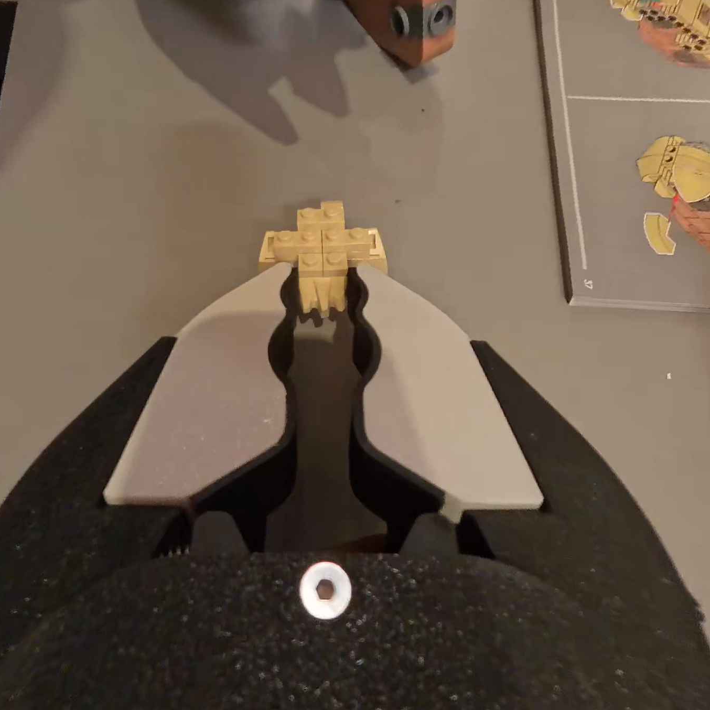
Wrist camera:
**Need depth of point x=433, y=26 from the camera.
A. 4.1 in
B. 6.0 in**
B

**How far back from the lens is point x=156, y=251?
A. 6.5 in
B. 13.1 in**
A

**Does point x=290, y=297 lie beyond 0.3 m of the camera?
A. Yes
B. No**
B

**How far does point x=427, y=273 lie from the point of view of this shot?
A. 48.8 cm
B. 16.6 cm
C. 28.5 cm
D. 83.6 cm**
B

